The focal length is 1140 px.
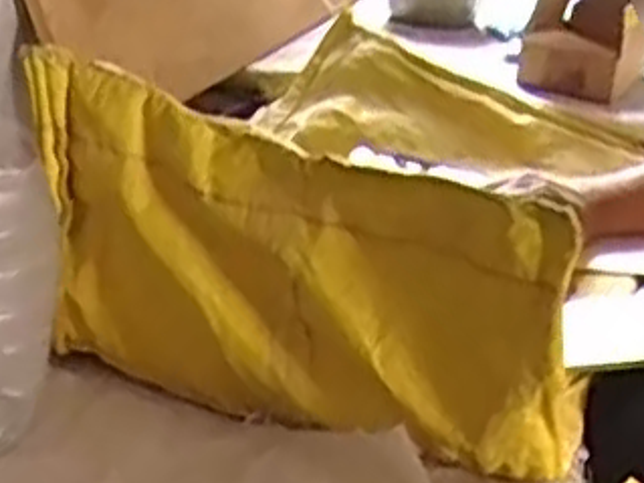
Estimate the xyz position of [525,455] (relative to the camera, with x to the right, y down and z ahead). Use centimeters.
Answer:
(11.2, 11.8, 63.1)

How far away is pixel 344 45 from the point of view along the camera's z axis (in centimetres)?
111.7

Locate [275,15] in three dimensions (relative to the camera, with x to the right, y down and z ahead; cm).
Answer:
(-5.0, -24.2, 122.4)

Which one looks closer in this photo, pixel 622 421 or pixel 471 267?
pixel 471 267

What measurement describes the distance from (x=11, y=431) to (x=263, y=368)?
148 mm

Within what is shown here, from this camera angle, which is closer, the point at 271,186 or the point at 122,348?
the point at 271,186

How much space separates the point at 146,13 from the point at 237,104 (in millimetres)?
180

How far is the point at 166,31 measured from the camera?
3.456ft

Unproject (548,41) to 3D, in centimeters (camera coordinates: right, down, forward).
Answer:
(21.5, -19.1, 110.1)

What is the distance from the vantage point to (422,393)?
2.037ft

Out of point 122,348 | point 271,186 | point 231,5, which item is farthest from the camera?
point 231,5

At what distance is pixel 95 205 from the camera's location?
25.74 inches

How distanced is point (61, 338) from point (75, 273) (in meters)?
0.056

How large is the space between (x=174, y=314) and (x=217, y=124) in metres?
0.118

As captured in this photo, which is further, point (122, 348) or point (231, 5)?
point (231, 5)

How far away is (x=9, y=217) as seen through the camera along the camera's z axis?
0.583m

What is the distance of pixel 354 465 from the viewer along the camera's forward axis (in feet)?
2.041

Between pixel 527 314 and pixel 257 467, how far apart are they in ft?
0.581

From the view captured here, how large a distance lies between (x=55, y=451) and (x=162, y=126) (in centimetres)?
19.5

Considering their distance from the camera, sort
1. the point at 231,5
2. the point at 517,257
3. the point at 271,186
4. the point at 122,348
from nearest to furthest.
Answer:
the point at 517,257
the point at 271,186
the point at 122,348
the point at 231,5

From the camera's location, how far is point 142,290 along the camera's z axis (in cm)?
66.9

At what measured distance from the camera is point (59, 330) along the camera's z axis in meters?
0.717

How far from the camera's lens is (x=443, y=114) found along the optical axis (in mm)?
1110
